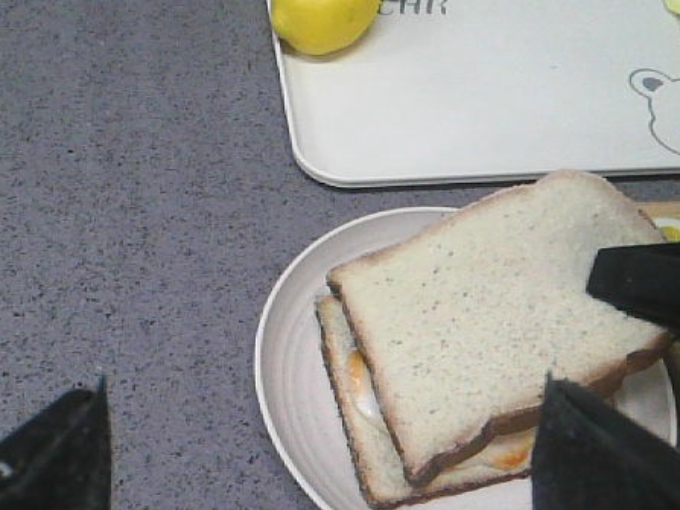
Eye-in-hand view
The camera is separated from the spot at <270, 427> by 32.6 cm.
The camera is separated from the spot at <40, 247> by 40.1 cm.
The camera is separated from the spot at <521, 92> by 52.9 cm.
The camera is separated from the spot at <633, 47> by 57.7 cm.
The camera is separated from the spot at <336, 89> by 50.8 cm.
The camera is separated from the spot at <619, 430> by 9.3 cm.
